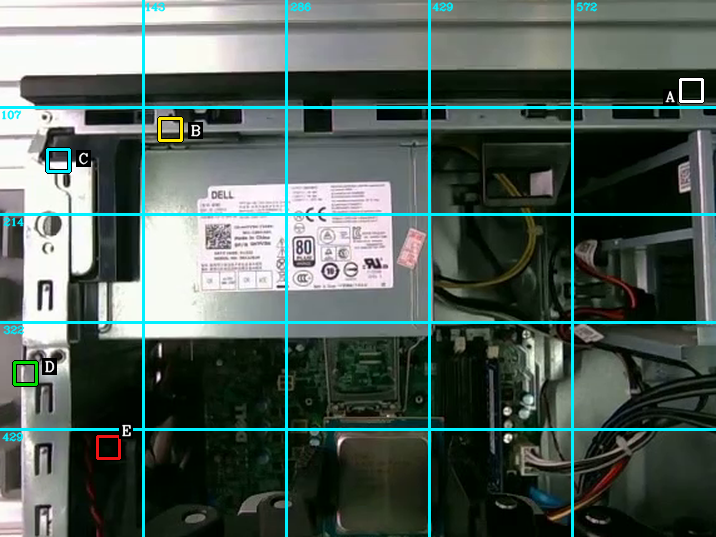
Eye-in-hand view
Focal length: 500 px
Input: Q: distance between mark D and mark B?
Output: 10.6 centimetres
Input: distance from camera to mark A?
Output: 19.2 centimetres
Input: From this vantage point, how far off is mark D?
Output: 18.0 centimetres
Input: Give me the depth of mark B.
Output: 19.0 centimetres
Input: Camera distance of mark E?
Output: 19.6 centimetres
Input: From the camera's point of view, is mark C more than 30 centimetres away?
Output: No
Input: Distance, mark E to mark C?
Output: 11.4 centimetres
